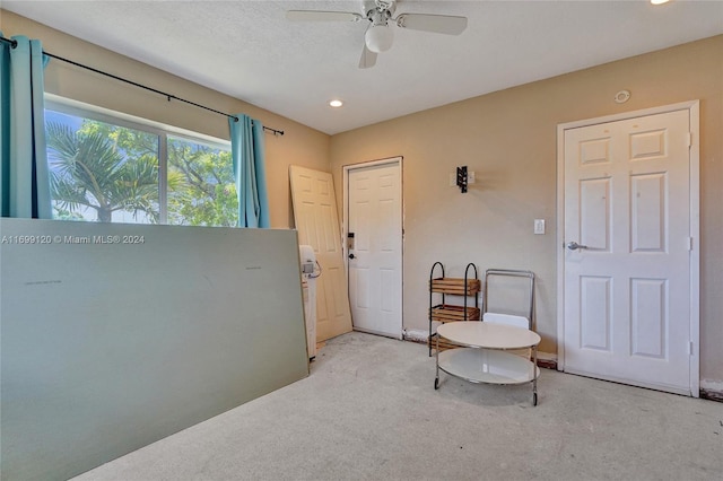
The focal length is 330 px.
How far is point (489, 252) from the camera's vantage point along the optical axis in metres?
3.32

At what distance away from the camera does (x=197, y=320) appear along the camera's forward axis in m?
2.27

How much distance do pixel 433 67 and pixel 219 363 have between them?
112 inches

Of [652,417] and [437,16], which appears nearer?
[437,16]

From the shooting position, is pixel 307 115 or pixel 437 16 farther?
pixel 307 115

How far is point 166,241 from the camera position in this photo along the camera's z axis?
7.25 feet

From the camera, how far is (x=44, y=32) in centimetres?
218

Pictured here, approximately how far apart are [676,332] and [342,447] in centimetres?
259

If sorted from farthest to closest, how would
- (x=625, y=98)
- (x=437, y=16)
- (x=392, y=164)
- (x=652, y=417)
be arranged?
(x=392, y=164), (x=625, y=98), (x=652, y=417), (x=437, y=16)

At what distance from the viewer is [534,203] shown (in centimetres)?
307

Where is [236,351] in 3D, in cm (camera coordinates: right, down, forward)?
(-92, 82, 243)

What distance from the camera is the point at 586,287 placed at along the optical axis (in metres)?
2.82

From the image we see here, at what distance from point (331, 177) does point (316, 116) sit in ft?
2.81

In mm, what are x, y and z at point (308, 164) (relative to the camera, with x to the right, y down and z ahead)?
(-673, -977, 4234)

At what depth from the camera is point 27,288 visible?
1.71 m

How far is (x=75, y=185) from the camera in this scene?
2371 mm

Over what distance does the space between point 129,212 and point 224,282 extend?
1.02 metres

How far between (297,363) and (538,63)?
320cm

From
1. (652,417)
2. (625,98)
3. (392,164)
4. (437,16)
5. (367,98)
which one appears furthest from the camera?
(392,164)

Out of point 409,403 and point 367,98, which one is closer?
point 409,403

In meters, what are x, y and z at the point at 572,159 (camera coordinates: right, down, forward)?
(1.84, -0.71, 2.89)

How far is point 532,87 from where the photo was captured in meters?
3.07

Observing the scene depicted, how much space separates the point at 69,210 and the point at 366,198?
9.41 ft
